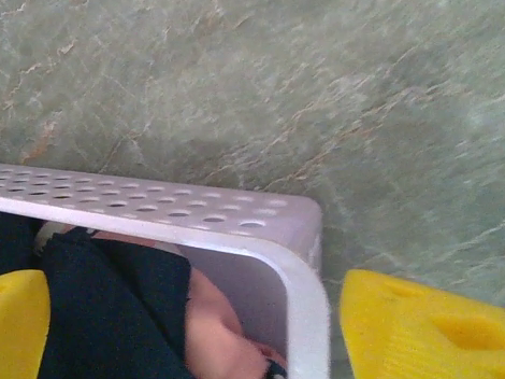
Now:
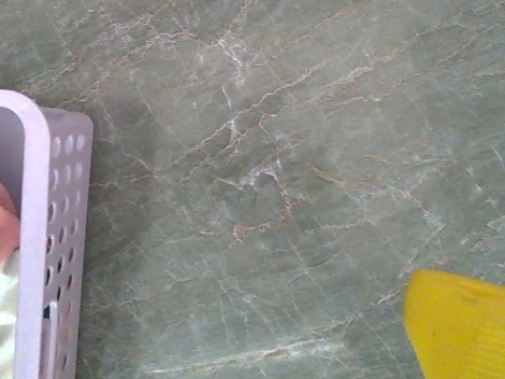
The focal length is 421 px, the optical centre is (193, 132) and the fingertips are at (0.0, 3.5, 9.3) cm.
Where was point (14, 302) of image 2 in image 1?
out of view
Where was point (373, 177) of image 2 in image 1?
out of view
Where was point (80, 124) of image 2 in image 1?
[309, 218]
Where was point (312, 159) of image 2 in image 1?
out of view
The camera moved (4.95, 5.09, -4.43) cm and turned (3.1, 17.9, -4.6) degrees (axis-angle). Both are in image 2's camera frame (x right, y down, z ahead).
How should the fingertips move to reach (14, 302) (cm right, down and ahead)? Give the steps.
In image 1: out of view, so can't triangulate
Depth ~ 19.3 cm
Right of the camera = (x - centre x) * depth / focal length = (14 - 193) * 19.3 / 421 = -8.2 cm
Down from the camera = (y - centre y) * depth / focal length = (302 - 132) * 19.3 / 421 = 7.8 cm
Offset = (right, down, depth) - fingertips = (-8.2, 7.8, 19.3) - (0.0, 3.5, 9.3) = (-8.2, 4.3, 10.0) cm
Between the fingers? no
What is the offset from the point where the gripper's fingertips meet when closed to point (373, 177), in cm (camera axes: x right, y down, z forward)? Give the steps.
In image 1: out of view, so can't triangulate
Depth ~ 21.8 cm
Right of the camera = (x - centre x) * depth / focal length = (373 - 193) * 21.8 / 421 = 9.3 cm
Down from the camera = (y - centre y) * depth / focal length = (177 - 132) * 21.8 / 421 = 2.3 cm
Offset = (right, down, depth) - fingertips = (9.3, 2.3, 21.8) - (0.0, 3.5, 9.3) = (9.3, -1.2, 12.5) cm
Between the fingers? no
